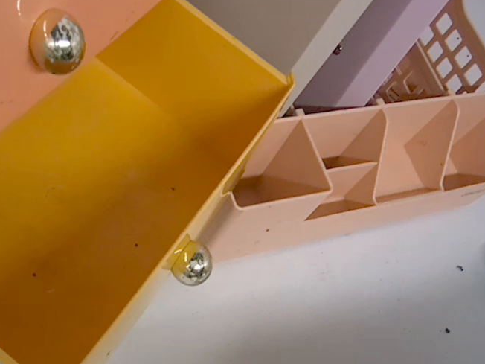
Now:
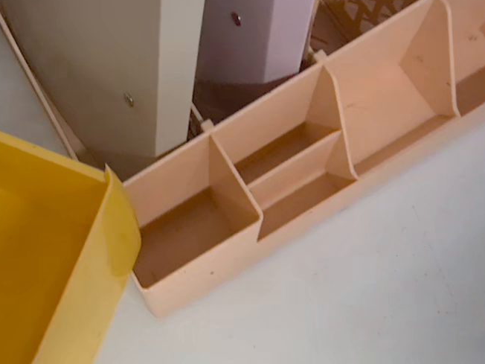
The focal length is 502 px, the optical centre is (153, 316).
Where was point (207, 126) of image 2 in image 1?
[300, 113]
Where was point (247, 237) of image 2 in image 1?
[307, 208]
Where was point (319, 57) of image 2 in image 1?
[380, 103]
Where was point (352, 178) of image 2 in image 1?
[371, 203]
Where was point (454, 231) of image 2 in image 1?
[419, 275]
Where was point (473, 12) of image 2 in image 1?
[455, 130]
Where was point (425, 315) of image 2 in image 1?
[395, 328]
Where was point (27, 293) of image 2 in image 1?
[146, 172]
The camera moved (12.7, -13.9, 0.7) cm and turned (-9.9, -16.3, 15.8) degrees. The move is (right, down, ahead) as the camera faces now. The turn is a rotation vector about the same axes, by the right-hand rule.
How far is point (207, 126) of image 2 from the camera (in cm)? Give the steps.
Match in image 1: (300, 113)
Lens distortion: small, but non-square pixels can throw off triangulation
Estimated depth ~ 30.6 cm
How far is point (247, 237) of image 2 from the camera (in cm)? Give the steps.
Match in image 1: (307, 208)
Lens distortion: small, but non-square pixels can throw off triangulation
Estimated depth ~ 30.9 cm
